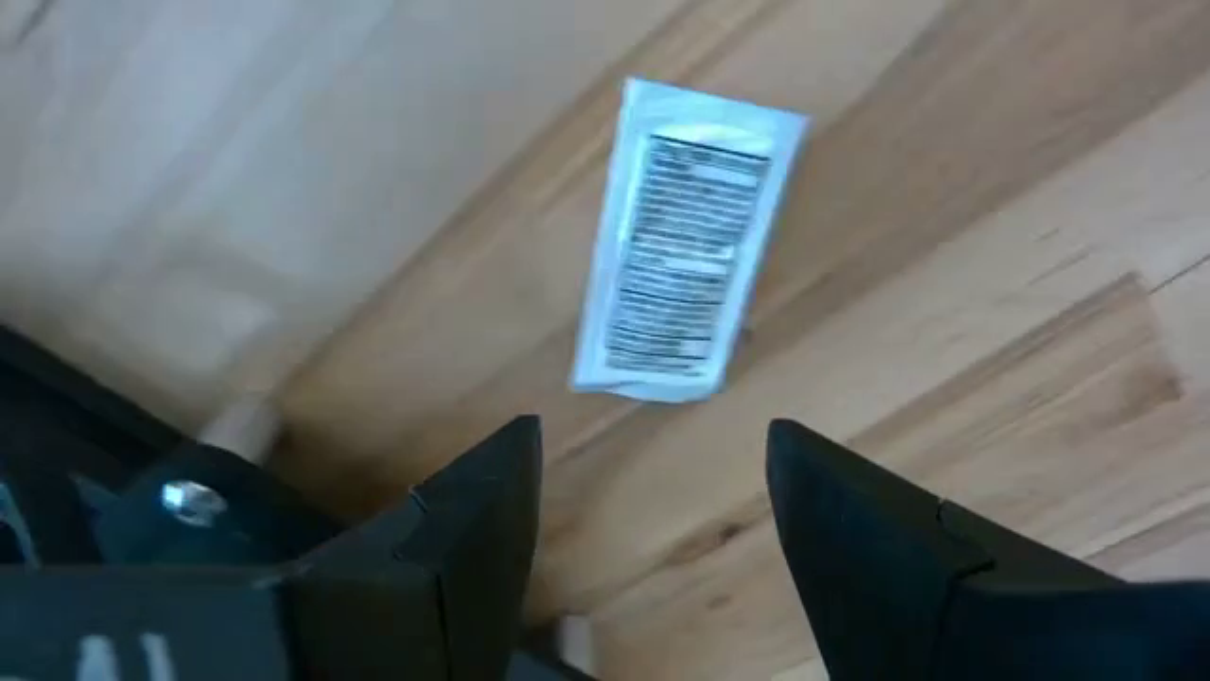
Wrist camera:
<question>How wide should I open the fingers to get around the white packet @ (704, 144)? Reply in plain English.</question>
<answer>Measured across, the white packet @ (704, 144) comes to 1.3 inches.</answer>
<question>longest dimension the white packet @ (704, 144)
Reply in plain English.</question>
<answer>Physically, the white packet @ (704, 144) is about 2.4 inches in length.</answer>
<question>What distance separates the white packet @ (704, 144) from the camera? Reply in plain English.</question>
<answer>The photo places the white packet @ (704, 144) at a depth of 4.2 inches.</answer>
